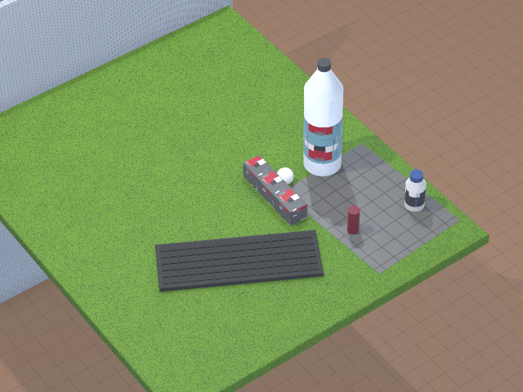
The keyboard seen at (238, 260) lies at roughly 12.1 feet from the camera.
The 3D distance between the cylinder seen at (353, 220) and the bottle seen at (323, 121) comes to 0.8 feet.
The ball seen at (286, 175) lies at roughly 12.6 feet from the camera.
From the camera's viewpoint, the closer of the cylinder seen at (353, 220) and the spot at pixel (444, 186) is the cylinder seen at (353, 220).
The distance from the camera to the bottle seen at (323, 121) is 12.4 feet.
In camera coordinates, the spot at pixel (419, 189) has a depth of 12.3 feet.
The spot at pixel (281, 181) sits 12.5 feet from the camera.
